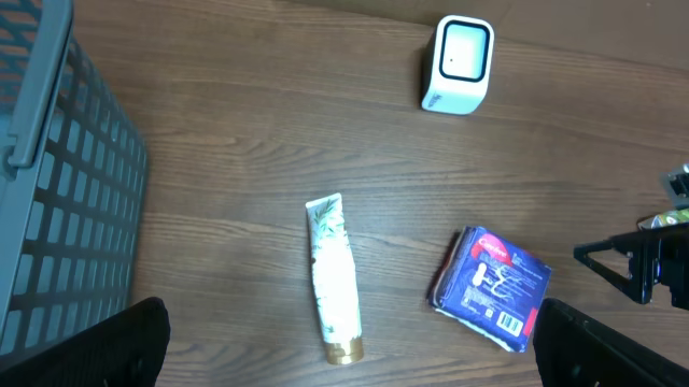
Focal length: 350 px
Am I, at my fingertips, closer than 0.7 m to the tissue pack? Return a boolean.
true
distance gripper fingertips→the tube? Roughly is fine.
0.35 m
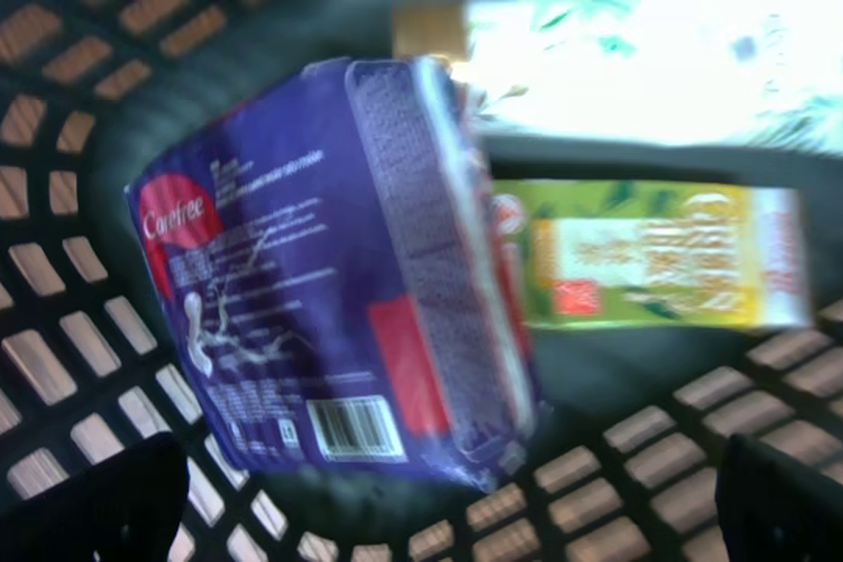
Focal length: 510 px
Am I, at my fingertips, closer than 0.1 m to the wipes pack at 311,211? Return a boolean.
true
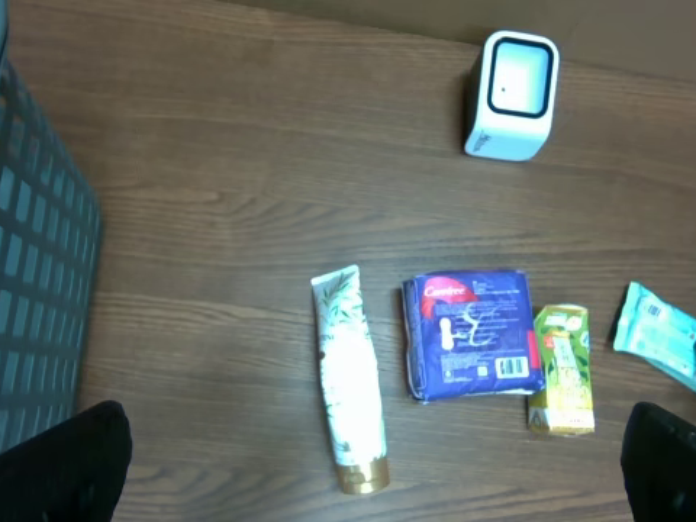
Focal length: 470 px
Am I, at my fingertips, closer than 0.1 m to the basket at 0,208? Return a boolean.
false
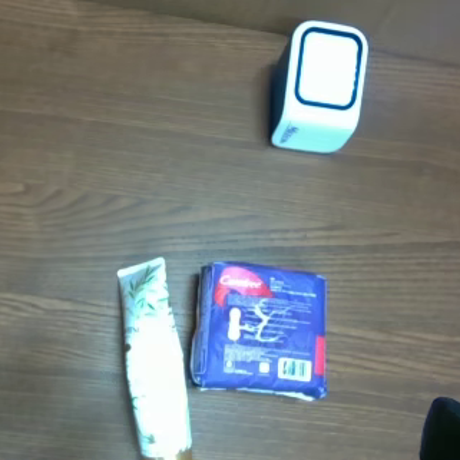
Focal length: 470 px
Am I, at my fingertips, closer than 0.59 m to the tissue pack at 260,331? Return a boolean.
true
